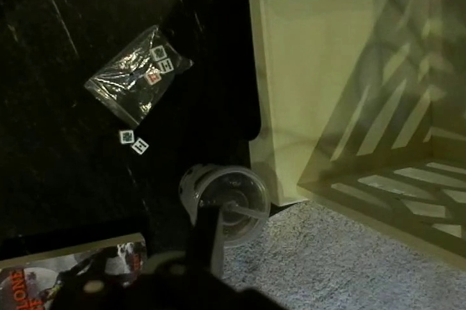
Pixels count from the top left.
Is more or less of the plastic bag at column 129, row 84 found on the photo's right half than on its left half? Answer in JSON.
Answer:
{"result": "less"}
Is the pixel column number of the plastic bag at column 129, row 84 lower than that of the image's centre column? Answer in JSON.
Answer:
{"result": "yes"}
